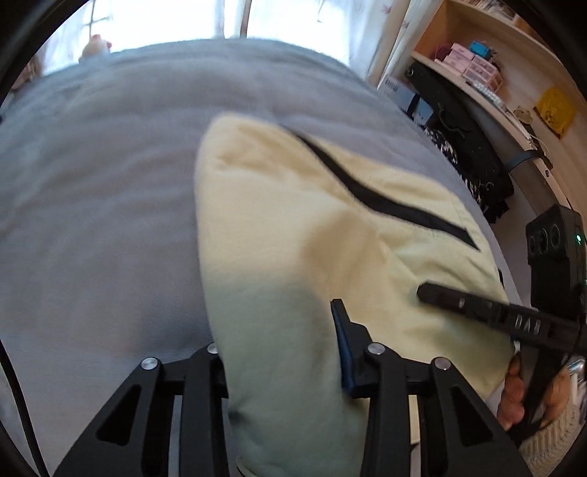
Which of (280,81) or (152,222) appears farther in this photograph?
(280,81)

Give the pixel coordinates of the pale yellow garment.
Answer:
(294, 228)

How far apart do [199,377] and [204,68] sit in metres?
0.592

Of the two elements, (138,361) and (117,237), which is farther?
(117,237)

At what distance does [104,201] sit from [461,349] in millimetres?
389

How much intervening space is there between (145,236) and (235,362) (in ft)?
0.548

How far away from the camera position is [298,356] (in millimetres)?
76

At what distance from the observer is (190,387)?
5.7 cm

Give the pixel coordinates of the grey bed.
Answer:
(92, 202)

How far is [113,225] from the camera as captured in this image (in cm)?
17.3

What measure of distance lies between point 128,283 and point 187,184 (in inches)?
4.89

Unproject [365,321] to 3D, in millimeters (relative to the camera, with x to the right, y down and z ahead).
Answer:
(53, 53, 149)

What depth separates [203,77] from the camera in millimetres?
351

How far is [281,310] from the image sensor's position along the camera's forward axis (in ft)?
0.290

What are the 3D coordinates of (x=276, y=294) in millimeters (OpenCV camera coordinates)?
(-6, 20, 94)

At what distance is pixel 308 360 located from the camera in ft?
0.249

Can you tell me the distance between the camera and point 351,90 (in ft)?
1.712

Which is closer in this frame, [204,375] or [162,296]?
[204,375]

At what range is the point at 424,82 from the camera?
0.680 m
